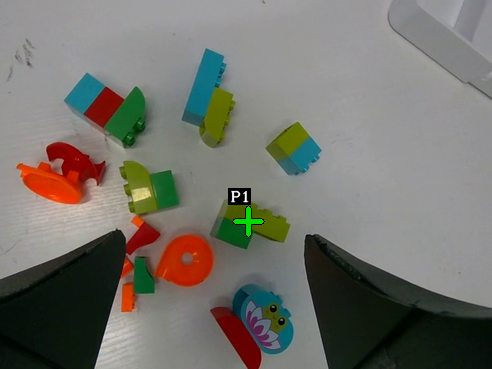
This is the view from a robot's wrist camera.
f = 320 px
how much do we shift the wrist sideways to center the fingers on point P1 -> right by 1.0in
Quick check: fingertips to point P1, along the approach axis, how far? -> 3.7in
